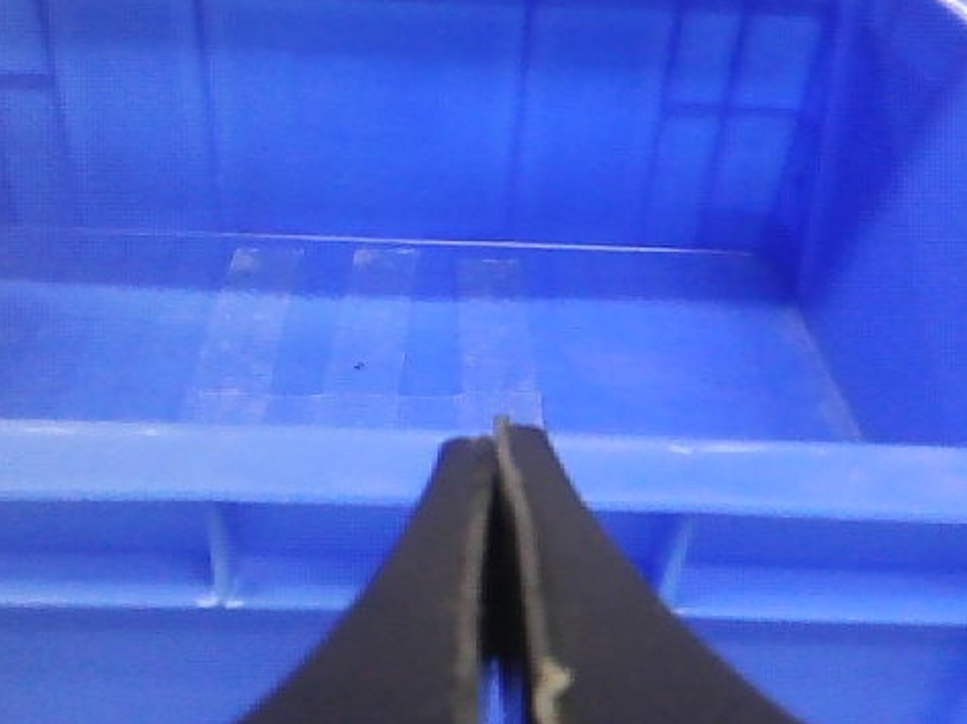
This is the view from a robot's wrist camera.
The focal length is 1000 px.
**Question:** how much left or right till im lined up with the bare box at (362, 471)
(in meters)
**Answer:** 0.017 m left

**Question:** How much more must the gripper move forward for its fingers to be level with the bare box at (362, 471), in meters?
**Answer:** 0.014 m

